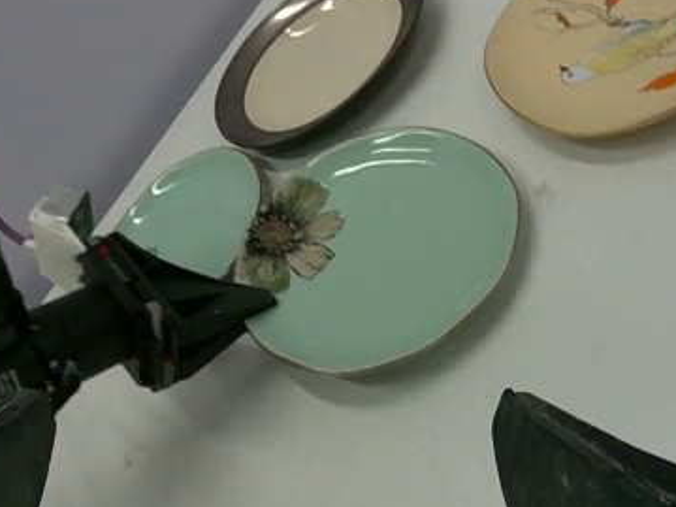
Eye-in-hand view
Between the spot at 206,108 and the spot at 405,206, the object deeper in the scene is the spot at 206,108.
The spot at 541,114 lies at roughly 0.496 metres from the camera.
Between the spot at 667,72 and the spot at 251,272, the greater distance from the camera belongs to the spot at 251,272.
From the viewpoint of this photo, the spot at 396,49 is 0.614 metres away.
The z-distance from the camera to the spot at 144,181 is 0.784 metres.
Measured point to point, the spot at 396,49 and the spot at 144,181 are 0.317 metres apart.
